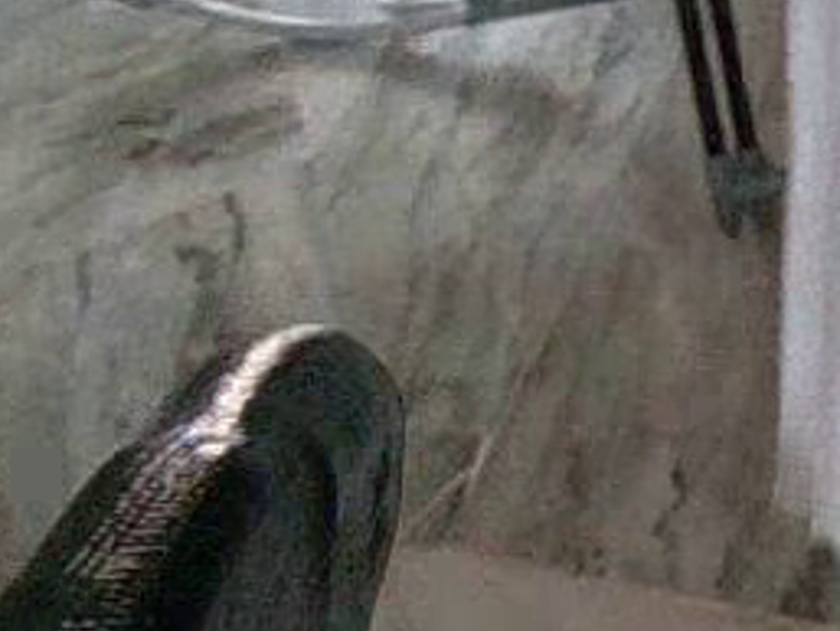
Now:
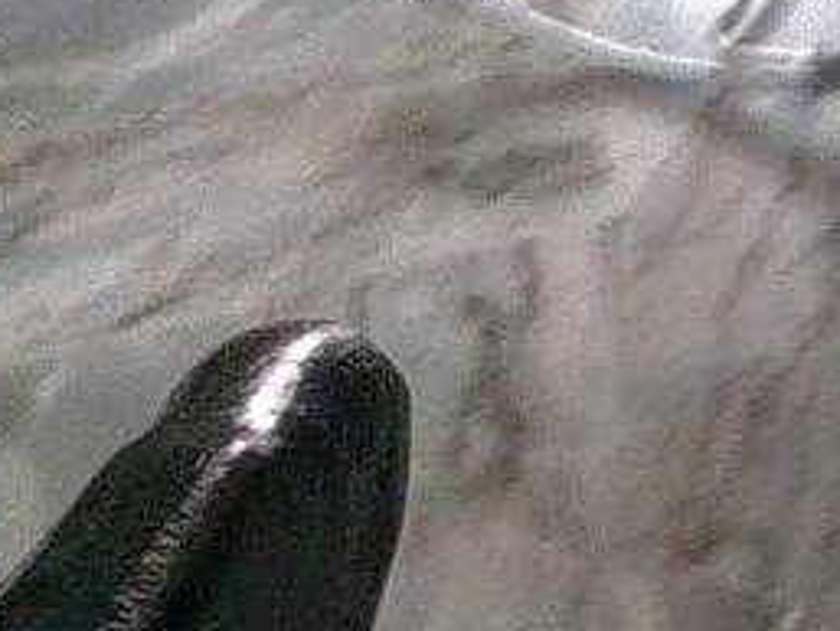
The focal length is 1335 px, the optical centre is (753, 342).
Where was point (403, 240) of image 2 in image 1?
[119, 211]
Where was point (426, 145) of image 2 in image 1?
[132, 130]
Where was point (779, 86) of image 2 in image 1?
[442, 27]
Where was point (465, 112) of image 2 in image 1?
[165, 97]
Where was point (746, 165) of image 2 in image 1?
[421, 96]
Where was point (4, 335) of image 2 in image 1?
out of view
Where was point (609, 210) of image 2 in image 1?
[304, 154]
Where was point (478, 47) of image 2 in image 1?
[170, 41]
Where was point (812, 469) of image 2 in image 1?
[495, 324]
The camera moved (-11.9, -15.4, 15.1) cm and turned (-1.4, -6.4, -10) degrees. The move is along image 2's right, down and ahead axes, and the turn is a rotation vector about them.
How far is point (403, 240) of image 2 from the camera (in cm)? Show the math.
In image 1: (119, 211)
Lens distortion: small
Corrected for the turn = (119, 211) rotated by (1.4, 6.4, 10) degrees = (324, 93)
Parallax in y = 93 - 240 = -147 px
Pixels from centre = 93 - 342 = -249 px
Depth = (focal length · move down - pixels from centre · move ahead) / parallax = (1335 · (-15.4) - (-249) · 15.1) / (-147) = (-20559 - (-3759.9)) / (-147) = -16799.1 / (-147) = 114.3 cm
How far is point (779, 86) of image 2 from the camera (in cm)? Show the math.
In image 1: (442, 27)
Lens distortion: small
Corrected for the turn = (442, 27) rotated by (1.4, 6.4, 10) degrees = (655, -38)
Parallax in x = 655 - 779 = -124 px
Pixels from centre = 655 - 753 = -98 px
Depth = (focal length · move right - pixels from centre · move ahead) / parallax = (1335 · (-11.9) - (-98) · 15.1) / (-124) = (-15886.5 - (-1479.8)) / (-124) = -14406.7 / (-124) = 116.2 cm
